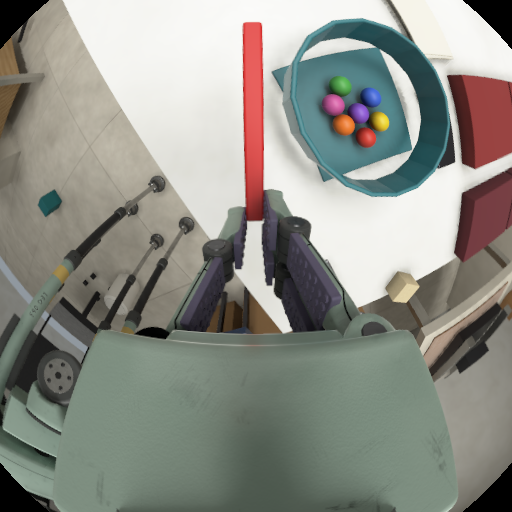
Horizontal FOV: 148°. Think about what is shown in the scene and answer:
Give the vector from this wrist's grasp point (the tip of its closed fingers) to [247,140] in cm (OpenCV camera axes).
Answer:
(-0.4, -5.1, -2.6)

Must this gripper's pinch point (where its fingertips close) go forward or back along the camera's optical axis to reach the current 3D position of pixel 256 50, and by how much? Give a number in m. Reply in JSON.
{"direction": "back", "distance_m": 0.059}

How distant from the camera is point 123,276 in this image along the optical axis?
131.1 cm

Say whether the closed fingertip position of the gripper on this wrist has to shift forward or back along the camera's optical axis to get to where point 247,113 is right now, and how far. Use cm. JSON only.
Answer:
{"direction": "back", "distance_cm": 3.5}

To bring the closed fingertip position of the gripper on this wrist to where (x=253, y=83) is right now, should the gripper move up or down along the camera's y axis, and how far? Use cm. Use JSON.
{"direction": "up", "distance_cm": 8.2}

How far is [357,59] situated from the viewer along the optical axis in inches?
5.05

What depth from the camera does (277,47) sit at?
13.3 centimetres

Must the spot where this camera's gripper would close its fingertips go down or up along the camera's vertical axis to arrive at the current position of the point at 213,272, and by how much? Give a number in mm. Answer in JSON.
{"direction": "down", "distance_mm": 24}

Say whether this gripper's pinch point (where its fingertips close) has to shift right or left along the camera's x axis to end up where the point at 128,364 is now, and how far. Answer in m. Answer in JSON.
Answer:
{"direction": "left", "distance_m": 0.026}

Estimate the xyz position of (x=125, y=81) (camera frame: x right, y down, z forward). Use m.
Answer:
(-0.166, -0.222, 0.141)

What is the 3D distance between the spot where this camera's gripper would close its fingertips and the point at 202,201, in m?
0.151

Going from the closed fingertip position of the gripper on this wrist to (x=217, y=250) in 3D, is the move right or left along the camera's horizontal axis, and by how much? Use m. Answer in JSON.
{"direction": "left", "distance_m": 0.017}

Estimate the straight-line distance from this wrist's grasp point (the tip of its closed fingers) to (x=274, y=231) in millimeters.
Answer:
36

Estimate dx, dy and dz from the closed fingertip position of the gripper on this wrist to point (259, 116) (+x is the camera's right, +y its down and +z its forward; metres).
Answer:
(0.003, -0.063, -0.034)

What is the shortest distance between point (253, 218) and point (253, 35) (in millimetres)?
124

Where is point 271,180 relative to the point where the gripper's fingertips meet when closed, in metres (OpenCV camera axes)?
(0.020, -0.077, 0.106)

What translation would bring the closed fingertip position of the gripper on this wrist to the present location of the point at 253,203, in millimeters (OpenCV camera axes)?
(-1, -16, -4)

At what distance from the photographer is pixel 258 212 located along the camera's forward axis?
0.129 metres
